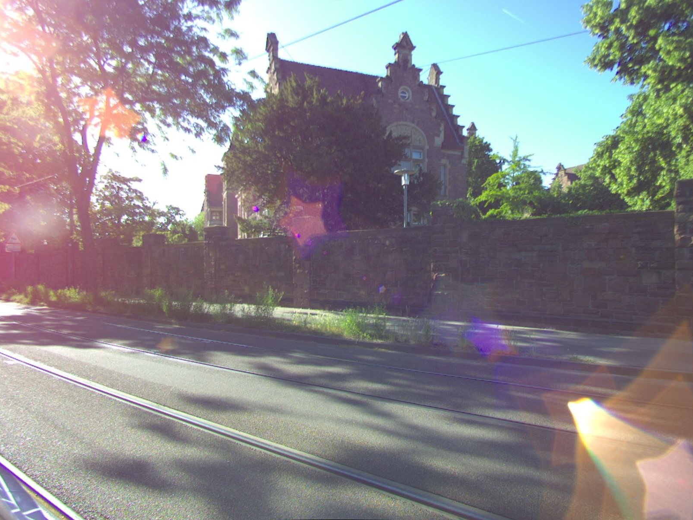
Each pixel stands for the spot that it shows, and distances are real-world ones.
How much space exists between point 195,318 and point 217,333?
1.39 m

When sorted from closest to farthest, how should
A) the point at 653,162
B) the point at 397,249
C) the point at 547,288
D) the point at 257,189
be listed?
the point at 547,288, the point at 397,249, the point at 653,162, the point at 257,189

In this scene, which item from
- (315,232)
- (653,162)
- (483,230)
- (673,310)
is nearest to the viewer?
(673,310)

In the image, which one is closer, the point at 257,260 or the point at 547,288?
the point at 547,288

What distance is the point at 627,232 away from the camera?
27.2 feet

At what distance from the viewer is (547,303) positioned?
9152mm

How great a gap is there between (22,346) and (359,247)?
7962mm

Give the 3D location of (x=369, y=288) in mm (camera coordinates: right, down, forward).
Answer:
(633, 766, 11896)

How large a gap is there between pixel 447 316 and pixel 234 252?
27.6 ft

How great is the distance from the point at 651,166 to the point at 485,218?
10164mm

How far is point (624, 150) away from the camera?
14.7 m

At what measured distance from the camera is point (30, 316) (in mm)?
13704

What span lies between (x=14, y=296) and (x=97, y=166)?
10.6 meters

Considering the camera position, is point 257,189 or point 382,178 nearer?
point 382,178

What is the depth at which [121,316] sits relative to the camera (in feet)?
42.9

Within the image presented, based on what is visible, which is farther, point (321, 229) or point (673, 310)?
point (321, 229)

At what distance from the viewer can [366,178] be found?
1694cm

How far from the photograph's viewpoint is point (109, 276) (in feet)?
70.9

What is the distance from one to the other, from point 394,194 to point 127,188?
1372 inches

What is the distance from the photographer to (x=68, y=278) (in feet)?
81.6

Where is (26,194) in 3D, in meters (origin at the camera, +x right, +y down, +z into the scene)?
(-26.76, -5.31, 35.69)

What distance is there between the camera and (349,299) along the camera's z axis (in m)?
12.4

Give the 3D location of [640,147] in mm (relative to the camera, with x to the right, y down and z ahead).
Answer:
(9861, -3684, 14660)
